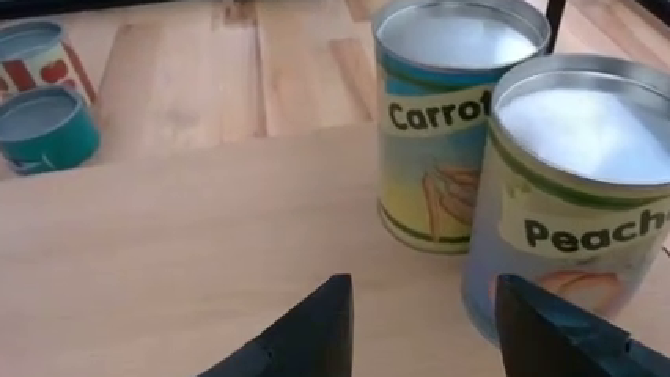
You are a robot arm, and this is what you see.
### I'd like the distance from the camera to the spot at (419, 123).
7.7 in

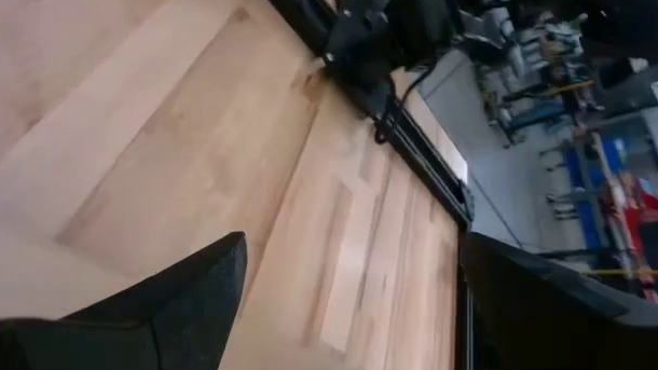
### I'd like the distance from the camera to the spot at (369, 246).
16.9 in

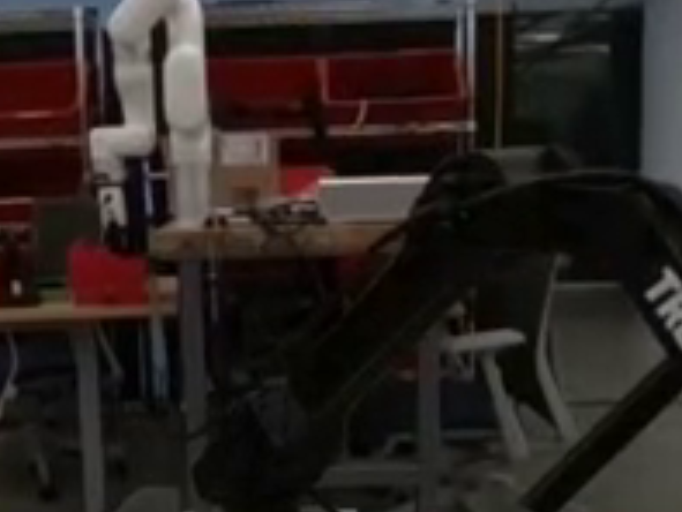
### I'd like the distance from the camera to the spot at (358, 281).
28.2 in

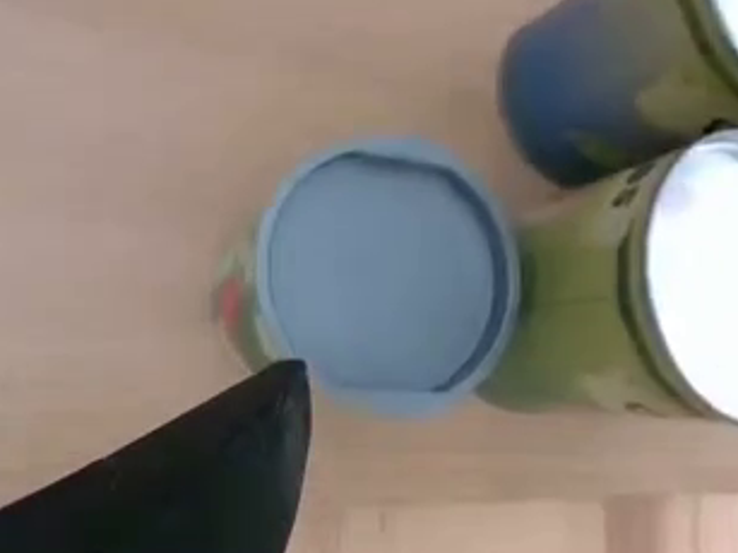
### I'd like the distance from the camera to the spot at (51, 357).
8.0 in

